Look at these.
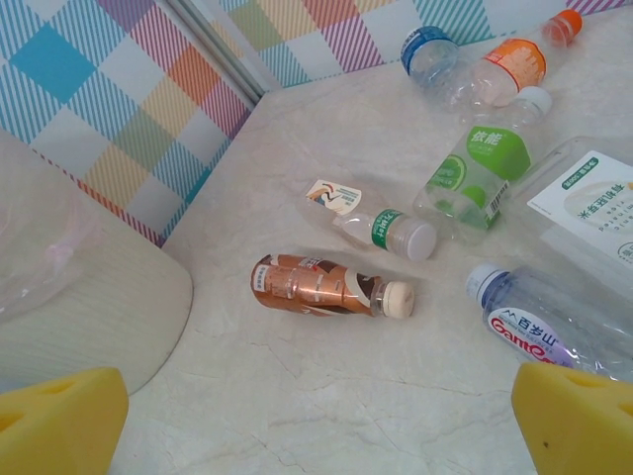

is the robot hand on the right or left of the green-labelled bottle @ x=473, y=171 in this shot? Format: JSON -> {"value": "left"}
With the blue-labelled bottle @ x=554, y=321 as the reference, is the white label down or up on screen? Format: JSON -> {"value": "up"}
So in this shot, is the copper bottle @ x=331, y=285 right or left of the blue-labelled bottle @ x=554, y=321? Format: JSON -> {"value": "left"}
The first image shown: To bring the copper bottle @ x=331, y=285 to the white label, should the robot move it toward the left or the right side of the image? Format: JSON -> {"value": "right"}
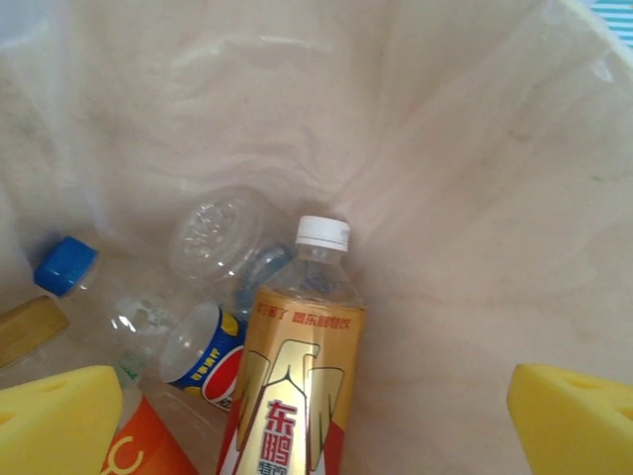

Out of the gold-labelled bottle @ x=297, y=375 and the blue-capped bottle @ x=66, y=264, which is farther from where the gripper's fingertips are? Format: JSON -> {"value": "blue-capped bottle"}
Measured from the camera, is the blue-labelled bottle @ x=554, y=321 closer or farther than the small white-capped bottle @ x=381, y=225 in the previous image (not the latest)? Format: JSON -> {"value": "closer"}
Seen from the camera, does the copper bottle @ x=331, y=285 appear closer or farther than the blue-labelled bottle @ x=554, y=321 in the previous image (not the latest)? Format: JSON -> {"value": "farther"}
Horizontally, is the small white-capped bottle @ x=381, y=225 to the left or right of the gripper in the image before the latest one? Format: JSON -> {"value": "right"}
